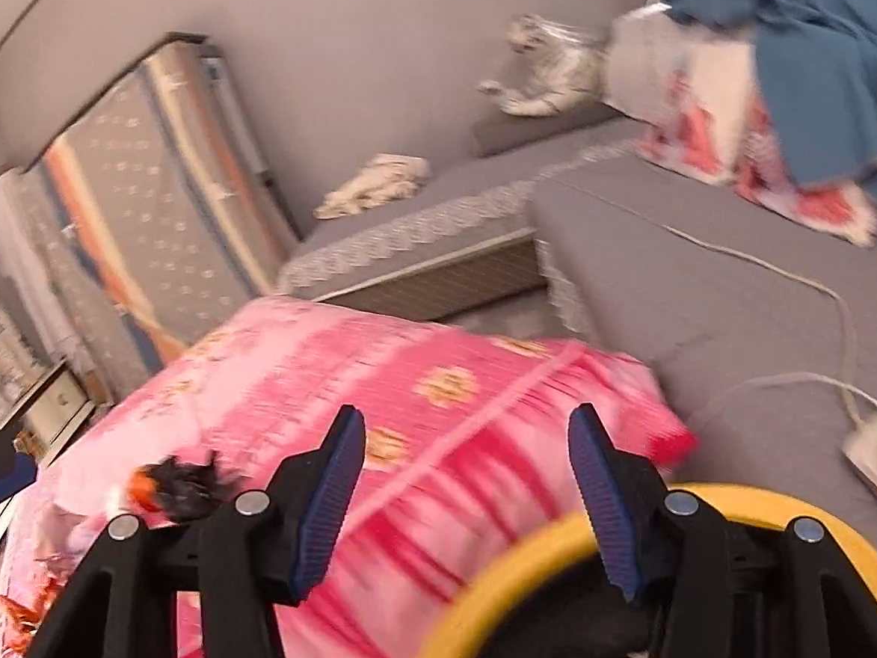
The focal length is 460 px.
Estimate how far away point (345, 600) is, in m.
0.22
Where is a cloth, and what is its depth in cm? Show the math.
Position in the image: (387, 179)
Endpoints: (326, 196), (429, 165)
Size in pixels = √((429 − 326)² + (196 − 165)²) = 108 px
Actual size ≈ 48.6 cm
Depth = focal length × actual size / size in pixels = 460 × 48.6 / 108 = 207.0 cm
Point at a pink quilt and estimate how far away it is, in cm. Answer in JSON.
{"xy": [466, 418], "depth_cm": 33.4}
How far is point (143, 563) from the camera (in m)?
0.06
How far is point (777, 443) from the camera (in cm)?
33.4
